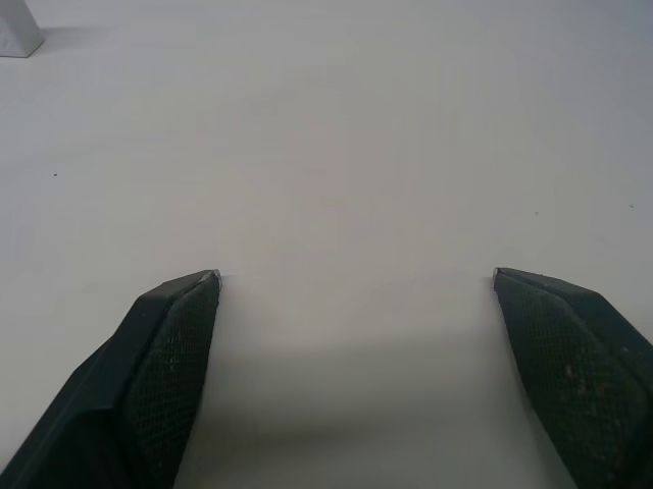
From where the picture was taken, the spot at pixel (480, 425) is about 0.085 m away.
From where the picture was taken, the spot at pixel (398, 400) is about 0.087 m away.
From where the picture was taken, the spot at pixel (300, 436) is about 0.082 m away.
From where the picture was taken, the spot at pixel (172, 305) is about 0.074 m away.
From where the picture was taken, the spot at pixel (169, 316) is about 0.071 m away.
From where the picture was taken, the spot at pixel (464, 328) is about 0.098 m away.
